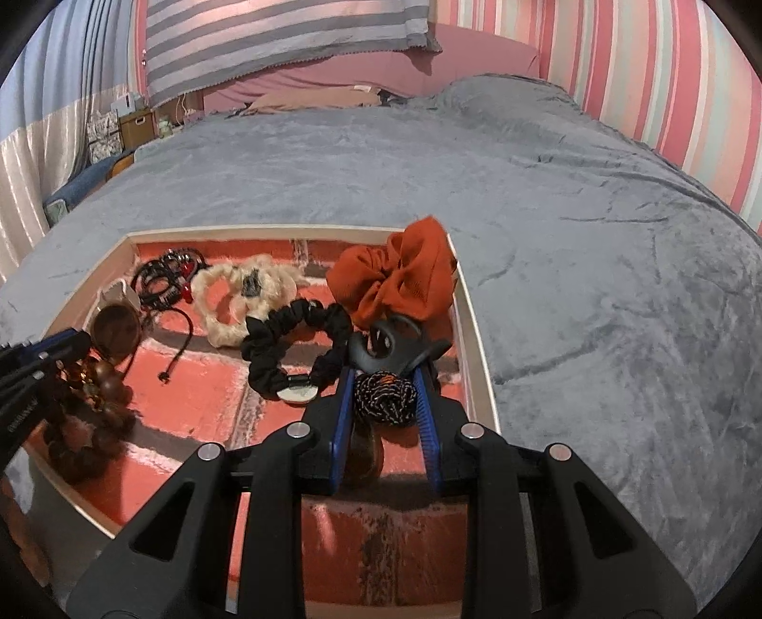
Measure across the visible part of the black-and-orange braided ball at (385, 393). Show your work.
True span: about 2.2 cm
Edges: (384, 424), (387, 371)
Span in pixels = sqrt((387 - 384)^2 + (424 - 371)^2) = 53 px
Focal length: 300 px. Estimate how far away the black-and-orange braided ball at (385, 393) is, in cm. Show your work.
Distance = focal length * true span / span in pixels = 300 * 2.2 / 53 = 12.5 cm
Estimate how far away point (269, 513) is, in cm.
4.9
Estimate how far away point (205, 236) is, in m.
0.23
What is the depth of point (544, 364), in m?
0.17
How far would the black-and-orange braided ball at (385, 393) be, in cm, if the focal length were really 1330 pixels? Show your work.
Distance = focal length * true span / span in pixels = 1330 * 2.2 / 53 = 55.2 cm
